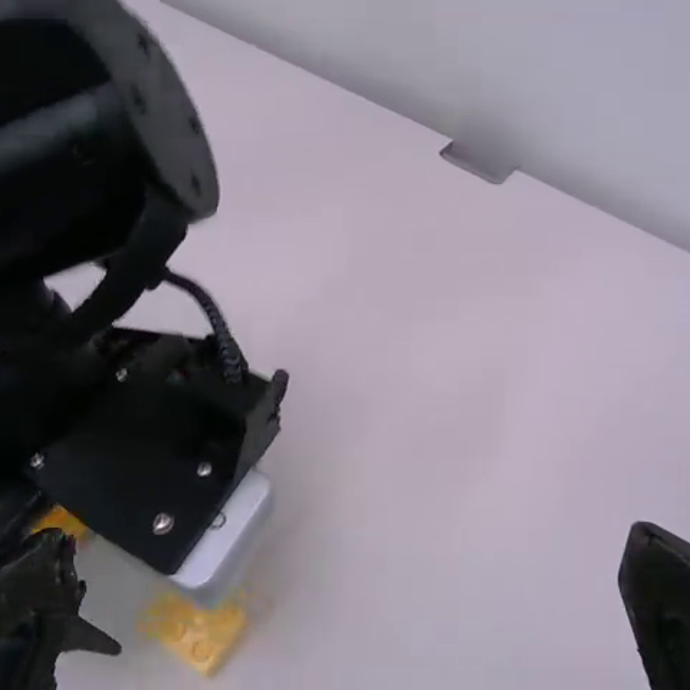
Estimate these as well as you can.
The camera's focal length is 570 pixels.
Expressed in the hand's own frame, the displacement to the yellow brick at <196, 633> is 7.5 centimeters left, 17.2 centimeters down and 11.7 centimeters forward.
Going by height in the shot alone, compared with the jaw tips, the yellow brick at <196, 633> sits lower.
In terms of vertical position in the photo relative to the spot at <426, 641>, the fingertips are further up.
